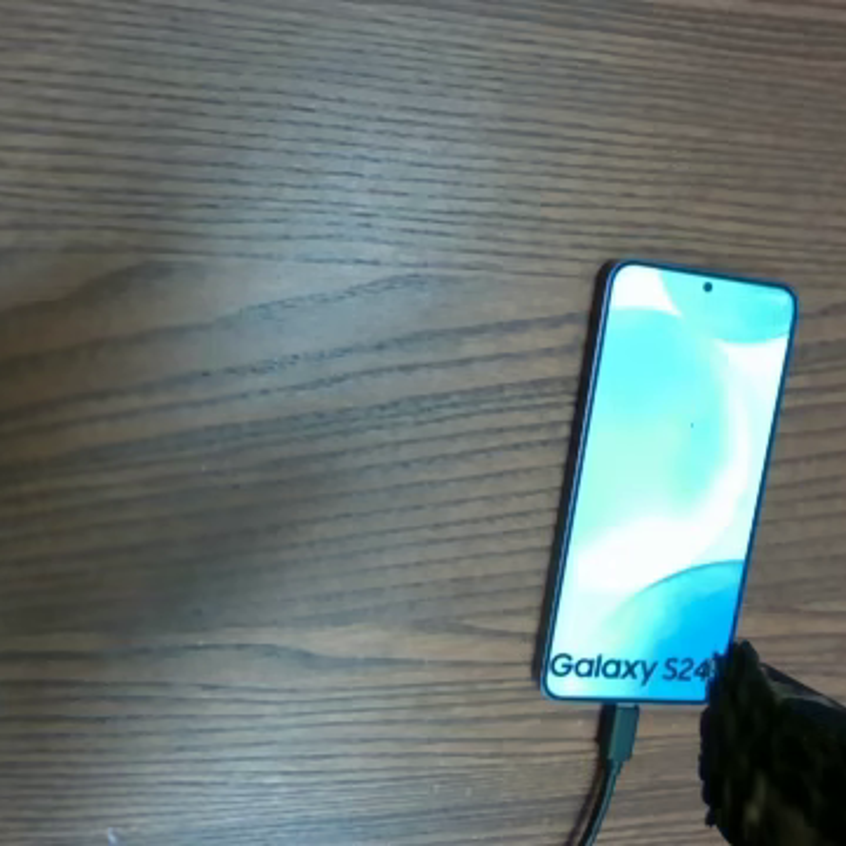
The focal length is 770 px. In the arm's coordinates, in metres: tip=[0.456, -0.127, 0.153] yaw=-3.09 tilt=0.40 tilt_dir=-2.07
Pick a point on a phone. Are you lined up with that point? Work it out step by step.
Phone: at (689, 344)
Spot straight below the gripper: (248, 470)
Offset right in the picture ~ 0.152 m
Offset up in the picture ~ 0.042 m
Picture right, in the arm's axes = (cos(yaw), sin(yaw)) = (cos(-3.09), sin(-3.09)) = (-0.999, -0.052)
Picture up, in the arm's axes = (-sin(yaw), cos(yaw)) = (0.052, -0.999)
Move = offset right * picture right + offset up * picture up = 0.152 * (-0.999, -0.052) + 0.042 * (0.052, -0.999) = (-0.150, -0.050) m
Target = tip + move = (0.456, -0.127) + (-0.150, -0.050) = (0.306, -0.177) m
Distance to move = sqrt((-0.150)**2 + (-0.050)**2) = 0.158 m
Lined up (within 0.02 m)? 0.158 >= 0.02, so no
